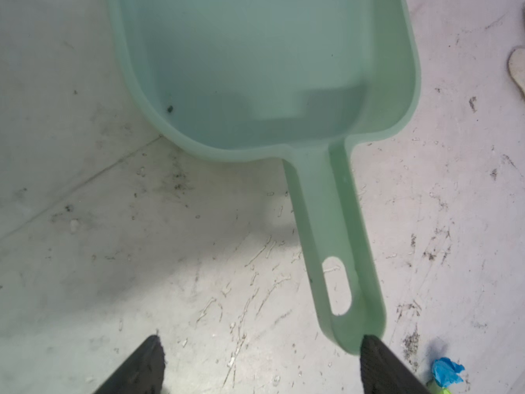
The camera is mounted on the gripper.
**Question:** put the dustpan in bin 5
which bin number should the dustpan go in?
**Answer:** bin 5

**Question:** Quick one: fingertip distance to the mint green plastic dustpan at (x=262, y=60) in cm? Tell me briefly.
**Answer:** 12.5 cm away.

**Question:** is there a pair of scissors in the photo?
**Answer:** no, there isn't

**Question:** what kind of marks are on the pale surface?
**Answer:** it has dark scratches, scuffs and small specks all over it.

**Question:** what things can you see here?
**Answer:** a green dustpan, a small blue and green object, a pale object at the right edge, and dark gripper tips

